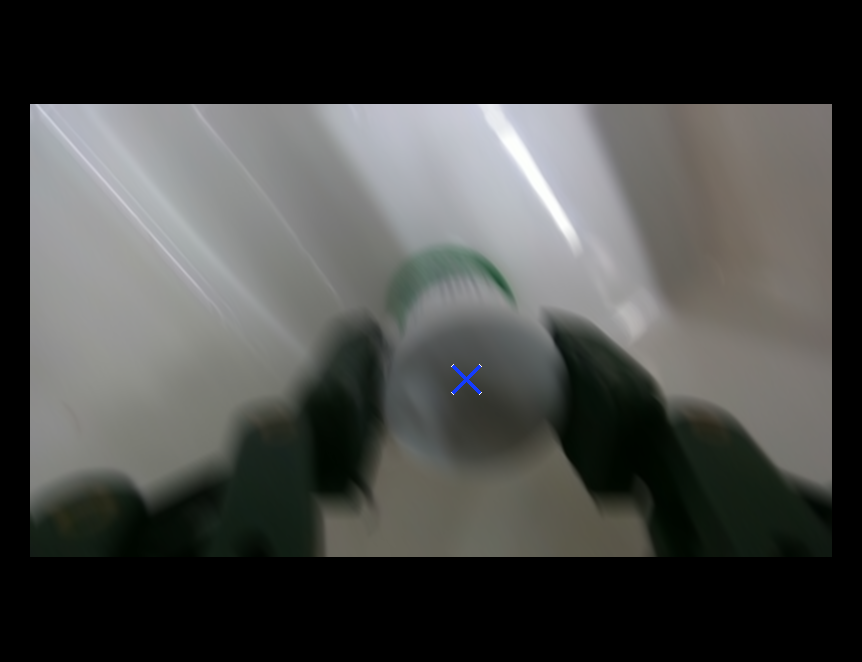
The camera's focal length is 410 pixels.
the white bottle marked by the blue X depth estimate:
3 inches
